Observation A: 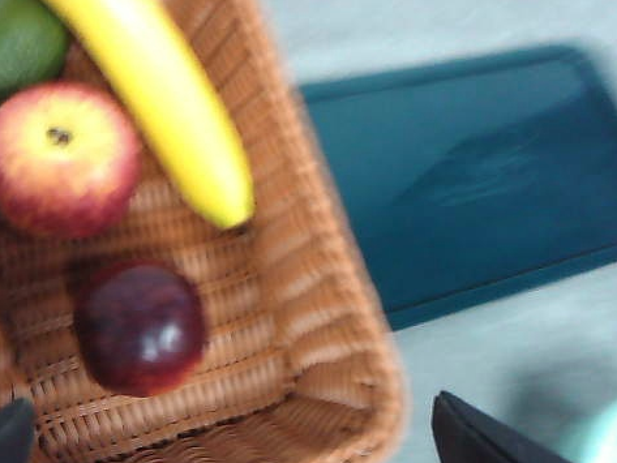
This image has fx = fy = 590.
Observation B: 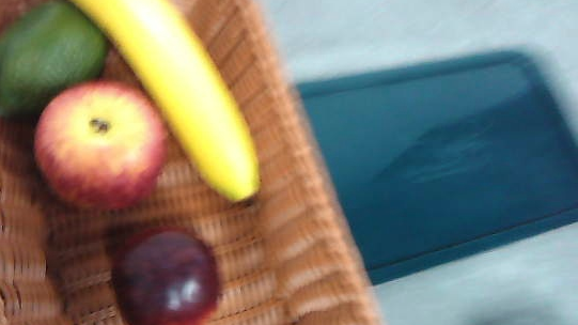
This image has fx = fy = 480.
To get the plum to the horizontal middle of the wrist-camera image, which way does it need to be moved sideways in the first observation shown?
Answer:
Right.
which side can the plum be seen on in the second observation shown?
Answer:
Left.
